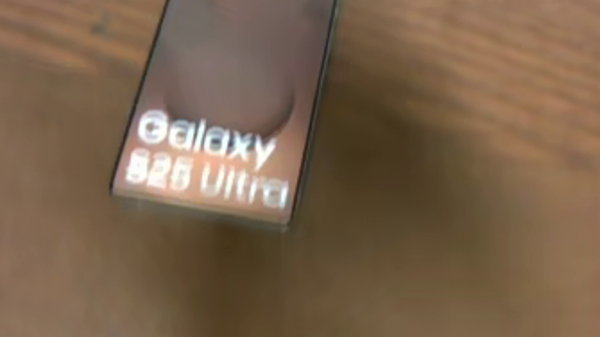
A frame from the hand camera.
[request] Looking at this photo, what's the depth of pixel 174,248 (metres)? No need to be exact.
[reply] 0.26 metres
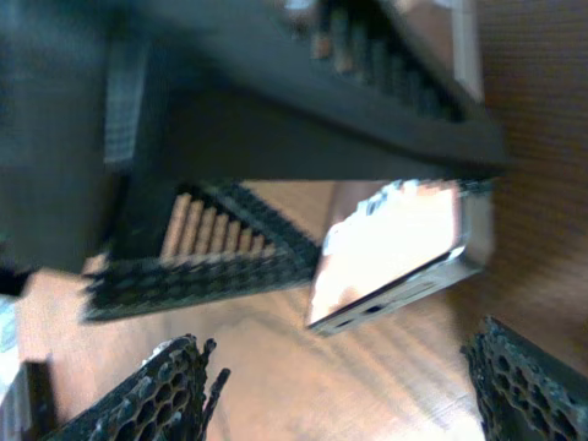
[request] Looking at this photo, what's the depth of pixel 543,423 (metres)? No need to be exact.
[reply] 0.06 metres
